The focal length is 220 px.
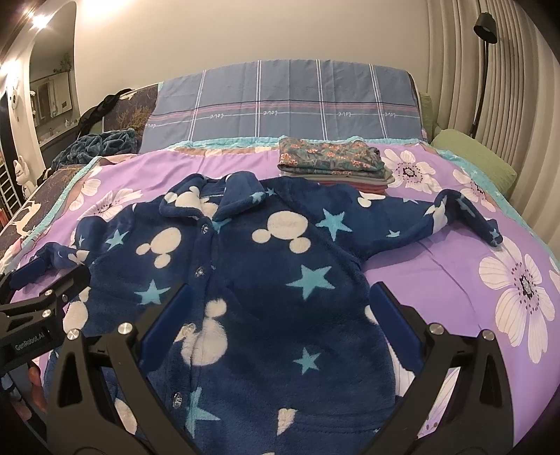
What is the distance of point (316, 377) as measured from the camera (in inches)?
6.01

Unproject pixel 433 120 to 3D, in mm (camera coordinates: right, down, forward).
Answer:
(973, -647, 1001)

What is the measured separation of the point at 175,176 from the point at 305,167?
0.49m

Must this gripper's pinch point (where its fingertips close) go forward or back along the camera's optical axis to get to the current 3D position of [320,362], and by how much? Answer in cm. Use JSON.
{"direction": "forward", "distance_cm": 3.4}

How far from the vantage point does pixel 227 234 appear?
314 millimetres

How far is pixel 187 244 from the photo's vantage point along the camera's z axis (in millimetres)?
299

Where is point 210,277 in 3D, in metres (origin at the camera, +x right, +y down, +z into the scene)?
(-0.085, 0.068, 0.248)

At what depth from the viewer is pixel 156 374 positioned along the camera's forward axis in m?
0.14

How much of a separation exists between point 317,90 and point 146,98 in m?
0.97

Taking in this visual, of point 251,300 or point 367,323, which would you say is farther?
point 251,300

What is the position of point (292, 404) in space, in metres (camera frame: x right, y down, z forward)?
(0.010, 0.155, 0.134)

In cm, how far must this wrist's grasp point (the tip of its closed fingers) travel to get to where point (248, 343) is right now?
10.1

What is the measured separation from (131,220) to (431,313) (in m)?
0.50

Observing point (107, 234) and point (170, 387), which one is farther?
point (107, 234)

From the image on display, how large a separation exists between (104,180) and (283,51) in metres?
1.10

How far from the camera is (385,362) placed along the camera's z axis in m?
0.15

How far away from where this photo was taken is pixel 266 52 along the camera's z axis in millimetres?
933

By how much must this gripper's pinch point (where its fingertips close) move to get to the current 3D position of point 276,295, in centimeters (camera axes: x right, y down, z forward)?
(-0.6, 4.4, 9.9)

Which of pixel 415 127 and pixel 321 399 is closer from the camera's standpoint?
pixel 321 399

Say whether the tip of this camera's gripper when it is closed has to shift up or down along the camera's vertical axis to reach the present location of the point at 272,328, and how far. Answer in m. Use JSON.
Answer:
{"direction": "down", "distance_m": 0.068}

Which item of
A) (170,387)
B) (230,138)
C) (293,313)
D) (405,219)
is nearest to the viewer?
(170,387)

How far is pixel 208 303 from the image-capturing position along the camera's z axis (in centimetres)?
21.7

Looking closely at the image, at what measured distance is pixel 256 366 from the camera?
0.16 metres

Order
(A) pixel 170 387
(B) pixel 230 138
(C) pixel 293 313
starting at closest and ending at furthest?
(A) pixel 170 387, (C) pixel 293 313, (B) pixel 230 138

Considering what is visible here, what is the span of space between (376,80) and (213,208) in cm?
110.5

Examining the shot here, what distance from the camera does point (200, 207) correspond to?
1.160 feet

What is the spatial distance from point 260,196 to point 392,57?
1.36 m
